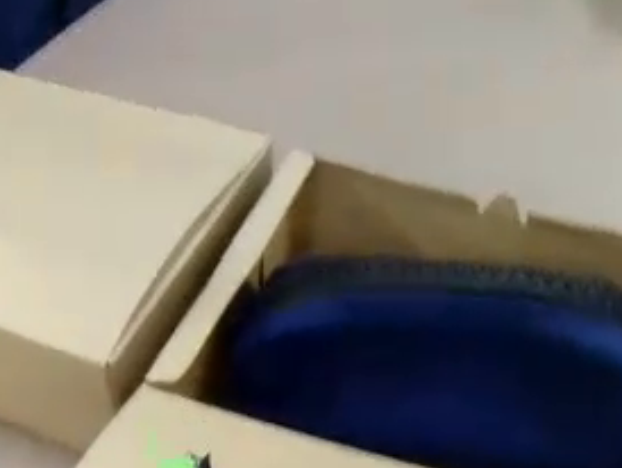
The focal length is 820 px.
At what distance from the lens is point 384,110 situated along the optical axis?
64.1 centimetres

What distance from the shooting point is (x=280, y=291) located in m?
0.379

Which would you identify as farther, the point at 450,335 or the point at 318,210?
the point at 318,210

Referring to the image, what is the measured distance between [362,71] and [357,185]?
0.241 meters

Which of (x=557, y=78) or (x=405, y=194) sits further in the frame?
(x=557, y=78)

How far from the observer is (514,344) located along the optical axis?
0.343 m

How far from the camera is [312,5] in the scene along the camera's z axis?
767mm

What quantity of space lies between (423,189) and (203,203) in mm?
126

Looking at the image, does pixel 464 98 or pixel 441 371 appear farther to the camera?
pixel 464 98

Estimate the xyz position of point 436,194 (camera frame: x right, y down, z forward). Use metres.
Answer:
(0.070, -0.022, 0.454)

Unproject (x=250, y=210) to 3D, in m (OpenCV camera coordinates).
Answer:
(-0.033, -0.013, 0.449)

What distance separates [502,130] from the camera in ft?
2.067

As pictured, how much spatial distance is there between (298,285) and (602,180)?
0.317 m

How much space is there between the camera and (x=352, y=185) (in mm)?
466

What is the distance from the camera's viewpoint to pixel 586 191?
57.9cm

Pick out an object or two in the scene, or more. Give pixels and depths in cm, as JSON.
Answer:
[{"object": "box", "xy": [468, 226], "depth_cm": 45.9}, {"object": "pouch", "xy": [446, 364], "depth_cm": 35.8}]

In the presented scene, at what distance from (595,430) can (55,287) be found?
0.252m

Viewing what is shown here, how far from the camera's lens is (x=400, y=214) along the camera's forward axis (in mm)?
470
